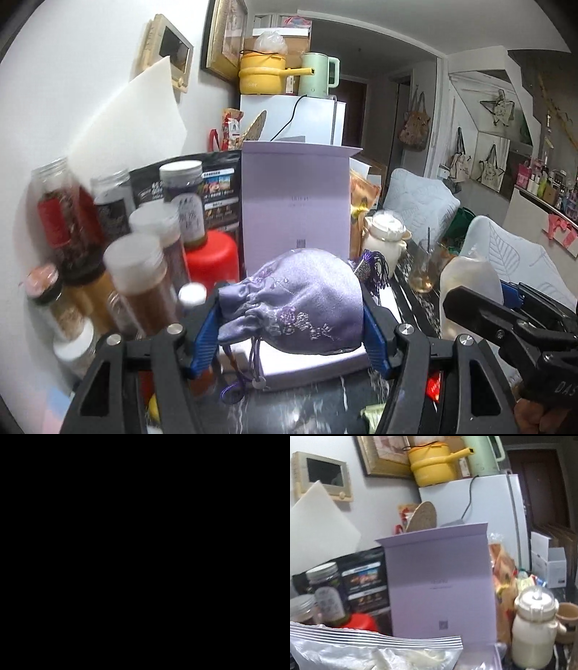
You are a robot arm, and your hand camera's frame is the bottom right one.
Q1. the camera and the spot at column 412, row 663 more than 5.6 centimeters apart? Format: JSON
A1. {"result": true}

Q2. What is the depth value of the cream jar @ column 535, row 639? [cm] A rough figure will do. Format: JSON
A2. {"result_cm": 36}

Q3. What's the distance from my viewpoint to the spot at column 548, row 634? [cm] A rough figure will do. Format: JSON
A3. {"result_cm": 36}

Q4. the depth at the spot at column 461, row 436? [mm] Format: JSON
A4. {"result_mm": 1052}

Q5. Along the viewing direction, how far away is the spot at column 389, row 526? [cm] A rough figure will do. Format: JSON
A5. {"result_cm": 96}

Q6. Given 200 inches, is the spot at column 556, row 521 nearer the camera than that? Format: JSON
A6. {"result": true}

